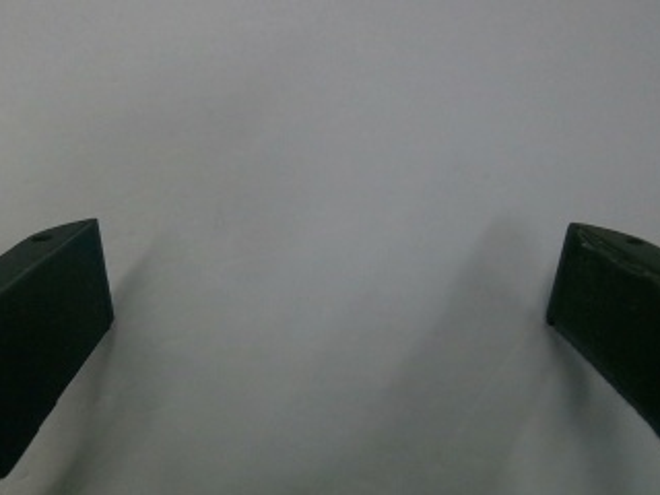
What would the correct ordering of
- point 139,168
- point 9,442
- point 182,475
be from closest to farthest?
point 9,442, point 182,475, point 139,168

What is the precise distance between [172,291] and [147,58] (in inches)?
2.75

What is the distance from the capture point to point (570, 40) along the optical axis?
13.3 centimetres

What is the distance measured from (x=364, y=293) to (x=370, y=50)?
71 mm

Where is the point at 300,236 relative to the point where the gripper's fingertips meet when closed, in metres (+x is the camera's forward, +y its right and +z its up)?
(-0.006, -0.010, 0.009)

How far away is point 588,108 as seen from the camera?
0.126 meters

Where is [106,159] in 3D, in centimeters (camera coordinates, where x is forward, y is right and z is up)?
(11.0, -5.7, 2.2)

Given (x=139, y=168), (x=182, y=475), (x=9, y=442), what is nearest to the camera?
(x=9, y=442)

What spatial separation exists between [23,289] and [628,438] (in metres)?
0.115

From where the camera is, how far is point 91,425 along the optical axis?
0.087 m

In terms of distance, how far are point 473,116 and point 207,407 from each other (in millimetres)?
99

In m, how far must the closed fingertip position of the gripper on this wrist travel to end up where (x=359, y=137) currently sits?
0.036

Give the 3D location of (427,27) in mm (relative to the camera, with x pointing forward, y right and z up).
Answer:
(130, 28, 63)

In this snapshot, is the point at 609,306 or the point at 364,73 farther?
the point at 364,73

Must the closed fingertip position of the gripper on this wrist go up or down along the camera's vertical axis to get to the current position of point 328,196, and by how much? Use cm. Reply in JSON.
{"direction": "up", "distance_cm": 1.9}

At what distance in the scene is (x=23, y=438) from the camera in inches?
2.41

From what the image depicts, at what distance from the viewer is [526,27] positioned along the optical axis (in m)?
0.133

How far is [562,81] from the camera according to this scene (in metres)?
0.128

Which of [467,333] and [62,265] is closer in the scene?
[62,265]

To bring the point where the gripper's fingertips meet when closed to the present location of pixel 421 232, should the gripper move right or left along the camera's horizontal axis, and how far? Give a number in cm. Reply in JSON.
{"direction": "right", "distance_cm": 1.9}

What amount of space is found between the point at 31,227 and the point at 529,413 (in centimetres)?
11.9

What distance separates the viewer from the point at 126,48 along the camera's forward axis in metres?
0.124

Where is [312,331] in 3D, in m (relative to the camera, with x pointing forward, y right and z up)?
(0.098, -0.004, -0.018)

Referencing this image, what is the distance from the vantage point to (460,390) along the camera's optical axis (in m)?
0.096

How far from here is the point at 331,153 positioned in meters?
0.116

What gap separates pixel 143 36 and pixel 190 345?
92mm
